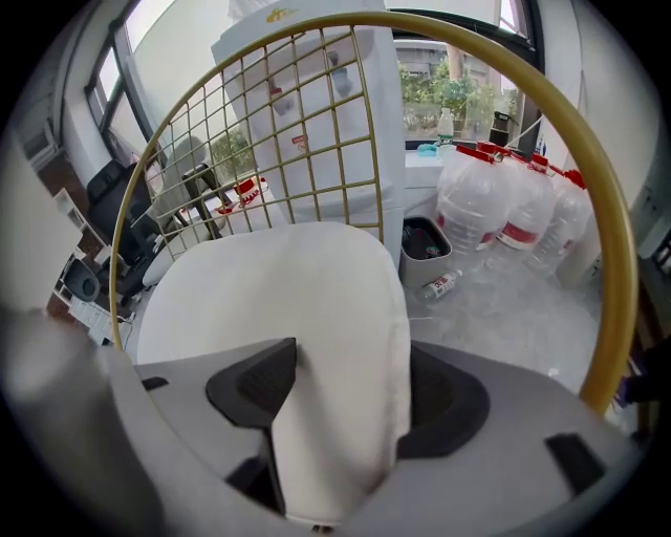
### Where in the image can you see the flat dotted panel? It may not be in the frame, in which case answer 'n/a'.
n/a

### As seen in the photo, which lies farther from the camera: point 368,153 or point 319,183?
Point 319,183.

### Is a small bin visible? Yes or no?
Yes.

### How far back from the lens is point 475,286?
22.5 inches.

